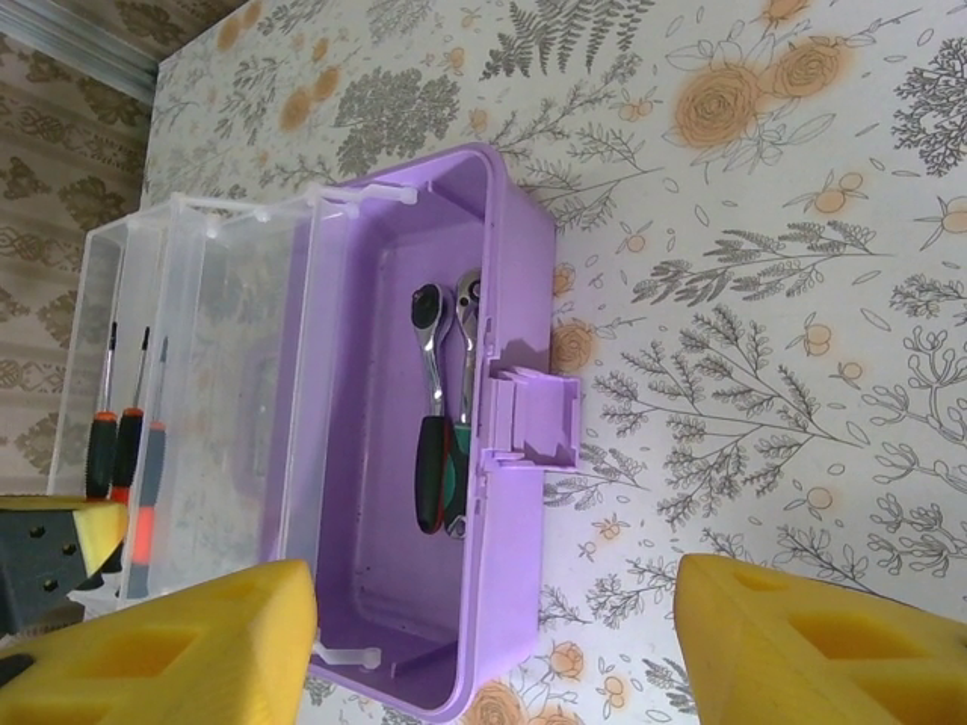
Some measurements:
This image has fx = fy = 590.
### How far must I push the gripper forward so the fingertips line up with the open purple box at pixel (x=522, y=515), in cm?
15.8 cm from the fingertips.

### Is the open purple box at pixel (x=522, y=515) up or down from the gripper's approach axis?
It's down.

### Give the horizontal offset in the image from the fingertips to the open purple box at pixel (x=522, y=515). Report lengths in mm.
Probably 17 mm right.

